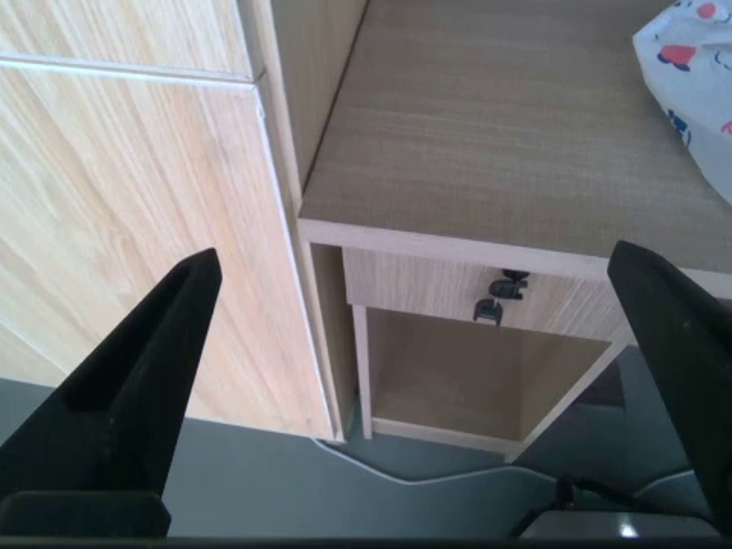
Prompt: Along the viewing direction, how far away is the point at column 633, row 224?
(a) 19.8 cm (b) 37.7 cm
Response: b

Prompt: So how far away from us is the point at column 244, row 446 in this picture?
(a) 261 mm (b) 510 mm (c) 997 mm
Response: c

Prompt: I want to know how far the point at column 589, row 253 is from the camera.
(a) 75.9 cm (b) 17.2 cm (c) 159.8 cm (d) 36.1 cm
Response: d

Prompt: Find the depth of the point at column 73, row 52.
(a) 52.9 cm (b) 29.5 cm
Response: b

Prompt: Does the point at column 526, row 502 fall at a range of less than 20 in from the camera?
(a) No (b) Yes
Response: a

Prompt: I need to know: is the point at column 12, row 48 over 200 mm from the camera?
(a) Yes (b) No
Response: a

